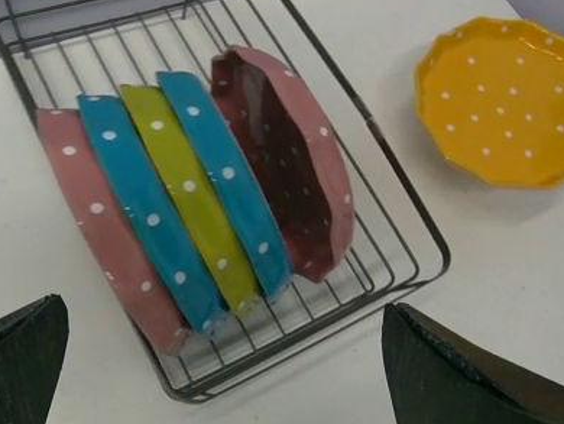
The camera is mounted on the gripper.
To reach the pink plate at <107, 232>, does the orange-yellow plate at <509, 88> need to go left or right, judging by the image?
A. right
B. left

B.

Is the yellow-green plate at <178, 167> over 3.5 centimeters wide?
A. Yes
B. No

B.

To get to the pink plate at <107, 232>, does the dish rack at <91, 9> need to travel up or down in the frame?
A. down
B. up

A.

